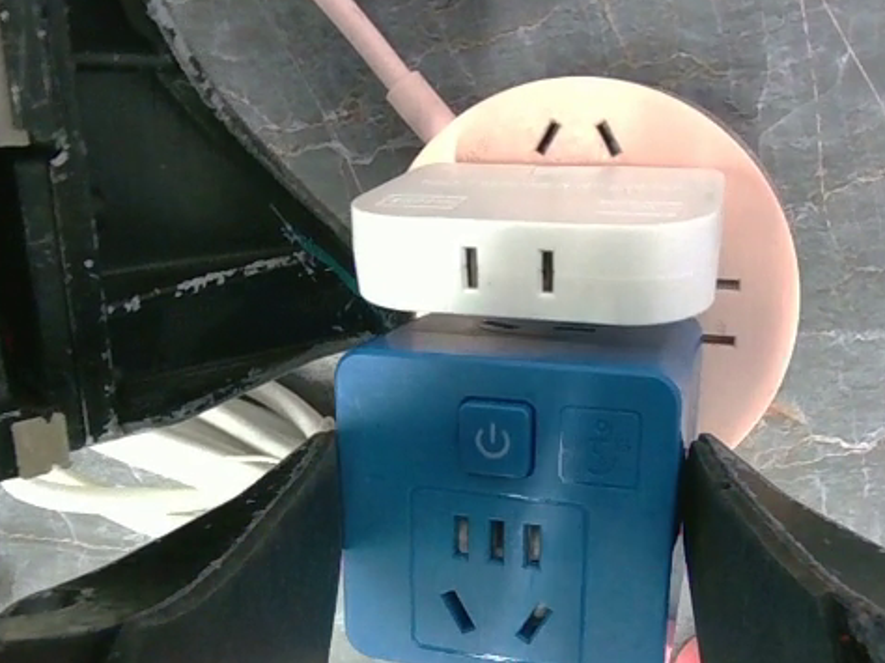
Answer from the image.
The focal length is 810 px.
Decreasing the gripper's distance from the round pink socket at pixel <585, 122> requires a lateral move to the right.
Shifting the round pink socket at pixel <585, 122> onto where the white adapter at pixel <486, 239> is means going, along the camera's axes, 1.9 cm to the left, 3.3 cm down and 4.9 cm back.
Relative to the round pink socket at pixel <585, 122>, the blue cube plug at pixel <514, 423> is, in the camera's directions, 1.5 cm to the left, 6.2 cm down and 5.0 cm back.
